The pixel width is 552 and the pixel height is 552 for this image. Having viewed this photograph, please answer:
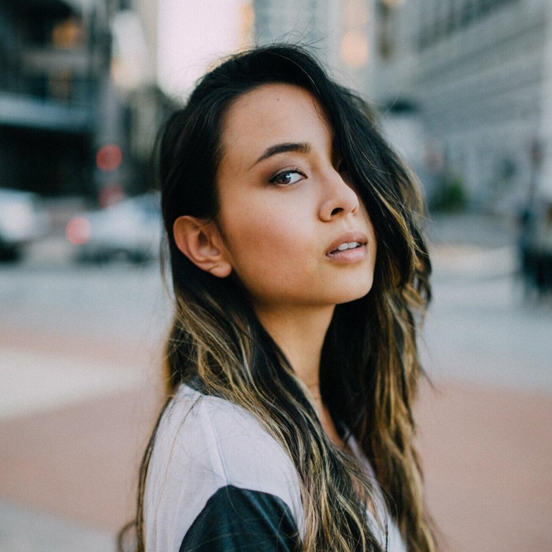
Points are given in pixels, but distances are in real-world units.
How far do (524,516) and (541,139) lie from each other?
85.4 ft

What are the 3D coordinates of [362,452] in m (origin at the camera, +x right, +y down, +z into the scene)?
(0.26, 0.53, 1.72)

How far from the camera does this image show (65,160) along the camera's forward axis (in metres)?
33.2

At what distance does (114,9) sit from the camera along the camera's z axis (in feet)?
76.4

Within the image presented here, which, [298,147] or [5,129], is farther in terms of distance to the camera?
[5,129]

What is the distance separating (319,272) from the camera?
1.37 m

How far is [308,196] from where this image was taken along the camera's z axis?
1363 mm

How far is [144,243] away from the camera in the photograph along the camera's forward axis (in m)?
14.8

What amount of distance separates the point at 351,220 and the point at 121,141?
37.5 meters

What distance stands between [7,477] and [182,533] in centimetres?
341

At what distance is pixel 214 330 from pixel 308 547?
0.54 metres

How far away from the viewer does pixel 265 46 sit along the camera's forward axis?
152 centimetres

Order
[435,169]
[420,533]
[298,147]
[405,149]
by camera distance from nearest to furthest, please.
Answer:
[298,147], [420,533], [405,149], [435,169]

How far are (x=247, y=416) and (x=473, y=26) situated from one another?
129 feet

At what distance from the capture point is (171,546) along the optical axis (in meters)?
1.03

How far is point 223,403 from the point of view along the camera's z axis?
1.15m

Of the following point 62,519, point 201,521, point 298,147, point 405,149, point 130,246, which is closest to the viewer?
point 201,521

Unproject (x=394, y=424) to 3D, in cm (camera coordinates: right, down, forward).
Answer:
(37, 46, 180)

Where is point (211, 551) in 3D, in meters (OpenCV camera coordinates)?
(-0.11, 0.46, 0.96)

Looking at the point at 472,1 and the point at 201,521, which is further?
the point at 472,1

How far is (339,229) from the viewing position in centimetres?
137

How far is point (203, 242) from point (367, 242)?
1.38 ft

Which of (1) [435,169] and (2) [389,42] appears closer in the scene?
(1) [435,169]
